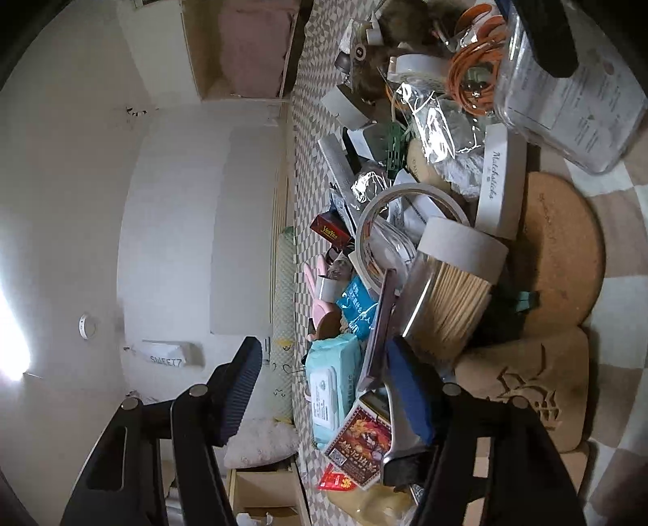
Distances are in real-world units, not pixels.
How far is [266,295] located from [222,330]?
0.889 feet

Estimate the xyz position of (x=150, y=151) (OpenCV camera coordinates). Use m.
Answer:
(-1.040, -0.758, 1.108)

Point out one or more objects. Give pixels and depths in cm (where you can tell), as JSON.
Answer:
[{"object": "toothpick jar", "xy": [450, 291]}, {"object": "small printed box", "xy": [359, 441], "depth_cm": 15.0}]

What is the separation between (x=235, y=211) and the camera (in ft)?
3.84

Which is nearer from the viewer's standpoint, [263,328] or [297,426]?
[297,426]

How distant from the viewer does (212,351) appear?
1.06m

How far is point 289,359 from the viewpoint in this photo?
1.01 m

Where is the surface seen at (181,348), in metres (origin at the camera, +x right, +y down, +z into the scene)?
(-0.672, 0.346, 1.026)

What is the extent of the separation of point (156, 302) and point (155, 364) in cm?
31.4

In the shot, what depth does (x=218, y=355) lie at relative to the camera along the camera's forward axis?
106.8cm

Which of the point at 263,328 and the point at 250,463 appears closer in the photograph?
the point at 250,463

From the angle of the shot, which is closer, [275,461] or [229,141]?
[275,461]

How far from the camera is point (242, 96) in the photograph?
3.903ft

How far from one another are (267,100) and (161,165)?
2.471 ft

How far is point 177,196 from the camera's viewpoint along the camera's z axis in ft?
3.68

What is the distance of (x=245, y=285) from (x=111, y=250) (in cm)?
83.4

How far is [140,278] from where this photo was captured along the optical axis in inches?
40.66

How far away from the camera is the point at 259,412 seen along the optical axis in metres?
1.07
